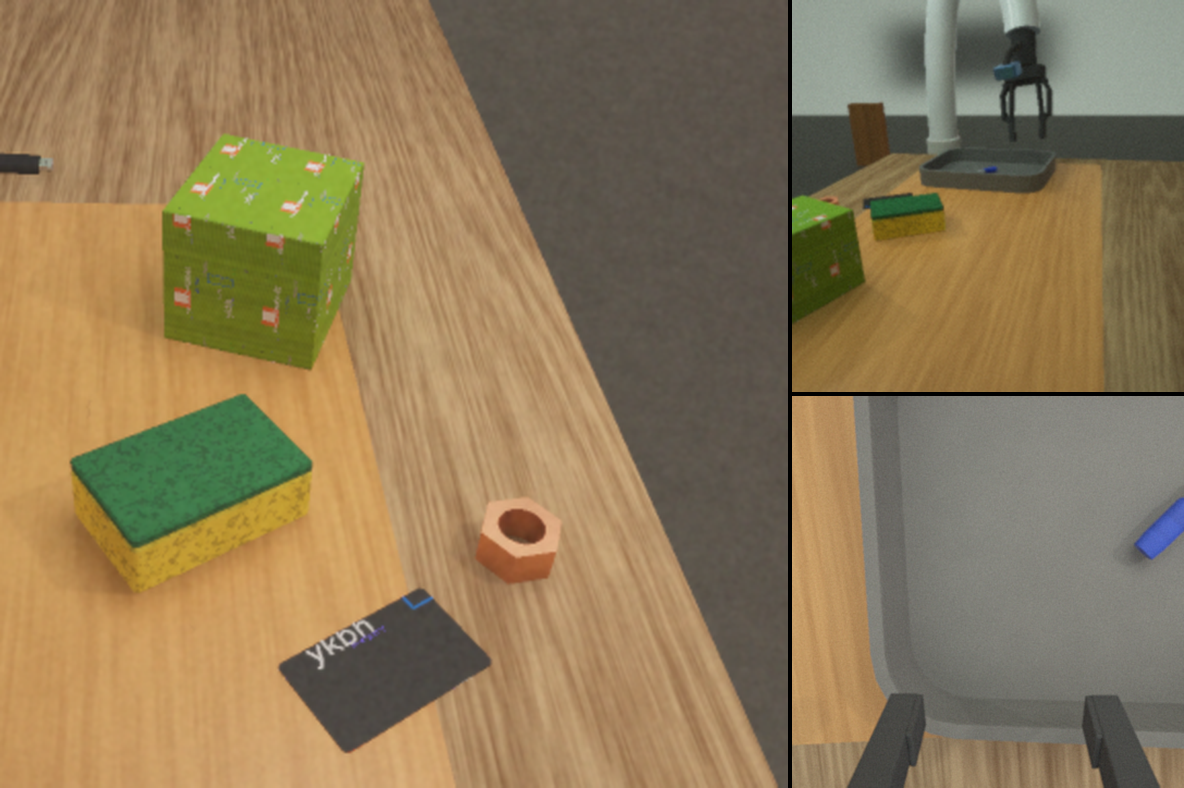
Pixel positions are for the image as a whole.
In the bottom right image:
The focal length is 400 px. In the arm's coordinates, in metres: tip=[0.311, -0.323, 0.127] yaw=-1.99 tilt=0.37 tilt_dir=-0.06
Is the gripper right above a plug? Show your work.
Plug: pixel (1176, 518)
Going straight down, the gripper lands at: (1020, 661)
Gap right in the image: about 0.063 m
Gap up in the image: about 0.064 m
Image right, in the arm's axes = (cos(yaw), sin(yaw)) = (cos(-1.99), sin(-1.99)) = (-0.407, -0.913)
Image up, in the arm's axes = (-sin(yaw), cos(yaw)) = (0.913, -0.407)
Move = gap right * image right + gap up * image up = 0.063 * (-0.407, -0.913) + 0.064 * (0.913, -0.407) = (0.033, -0.084) m
Target = tip + move = (0.311, -0.323) + (0.033, -0.084) = (0.344, -0.407) m
Length of the move = sqrt(0.033^2 + (-0.084)^2) = 0.090 m
Lined up (within 0.02 m)? 0.090 >= 0.02, so no
